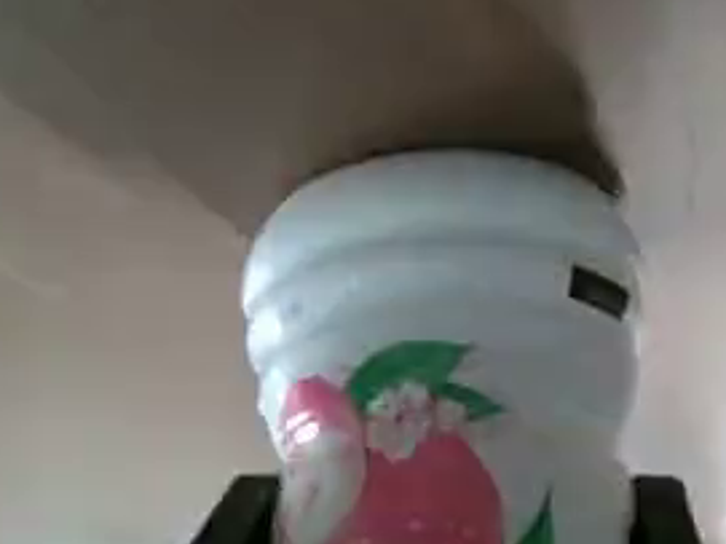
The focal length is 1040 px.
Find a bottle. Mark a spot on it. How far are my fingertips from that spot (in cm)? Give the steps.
Where the fingertips would meet: pixel (461, 521), depth: about 15.6 cm
Bottle: pixel (438, 296), depth: about 13.4 cm
Forward = object depth - fingertip depth = 13.4 - 15.6 = -2.2 cm
Right of the fingertips: about -0.2 cm
Down from the fingertips: about -3.6 cm
Total distance = sqrt(forward^2 + right^2 + down^2) = sqrt((-2.2)^2 + (-0.2)^2 + (-3.6)^2) = 4.2 cm
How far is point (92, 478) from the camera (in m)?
0.356
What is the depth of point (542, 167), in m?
0.146
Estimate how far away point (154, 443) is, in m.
0.313
